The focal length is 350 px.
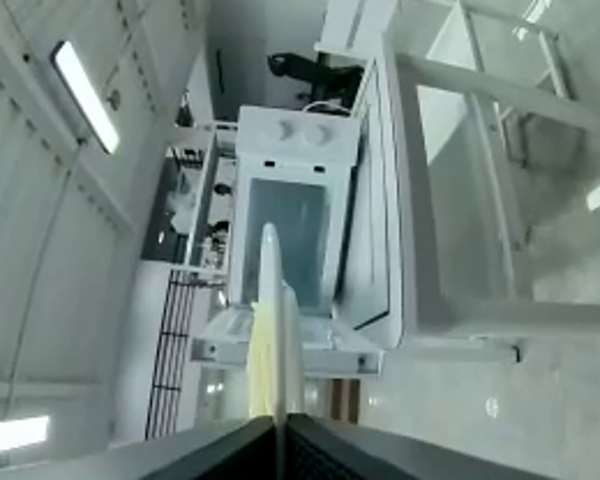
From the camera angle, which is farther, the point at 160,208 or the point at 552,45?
the point at 160,208

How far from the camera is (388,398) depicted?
2333 millimetres

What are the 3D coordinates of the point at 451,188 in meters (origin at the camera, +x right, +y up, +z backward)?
(0.315, 0.109, -0.699)

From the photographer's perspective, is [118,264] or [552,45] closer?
[552,45]

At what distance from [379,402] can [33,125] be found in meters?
3.354

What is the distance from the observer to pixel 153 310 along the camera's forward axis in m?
3.993

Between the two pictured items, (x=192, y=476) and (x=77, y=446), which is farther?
(x=77, y=446)

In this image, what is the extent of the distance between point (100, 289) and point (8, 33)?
2.621 m

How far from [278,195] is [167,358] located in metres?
3.857

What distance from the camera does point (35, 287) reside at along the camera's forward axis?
7.779 feet

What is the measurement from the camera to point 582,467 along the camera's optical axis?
2.396 feet

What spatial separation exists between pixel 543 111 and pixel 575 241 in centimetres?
49.5

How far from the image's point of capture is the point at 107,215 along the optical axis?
11.374ft

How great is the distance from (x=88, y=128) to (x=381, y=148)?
3046 millimetres

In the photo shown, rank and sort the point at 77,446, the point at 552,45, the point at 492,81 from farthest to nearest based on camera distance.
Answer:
the point at 77,446 → the point at 552,45 → the point at 492,81

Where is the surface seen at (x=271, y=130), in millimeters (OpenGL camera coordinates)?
(-53, 204, -635)

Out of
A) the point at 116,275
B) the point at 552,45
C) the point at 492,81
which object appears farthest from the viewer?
the point at 116,275

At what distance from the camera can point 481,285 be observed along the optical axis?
0.557m

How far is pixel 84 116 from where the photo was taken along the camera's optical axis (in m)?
2.342

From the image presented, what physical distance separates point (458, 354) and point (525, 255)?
0.709 metres

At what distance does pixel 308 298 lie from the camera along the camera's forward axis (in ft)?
2.519

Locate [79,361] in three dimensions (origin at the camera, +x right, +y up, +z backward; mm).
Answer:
(-2213, -1211, -3036)

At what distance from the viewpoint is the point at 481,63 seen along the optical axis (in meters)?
0.865
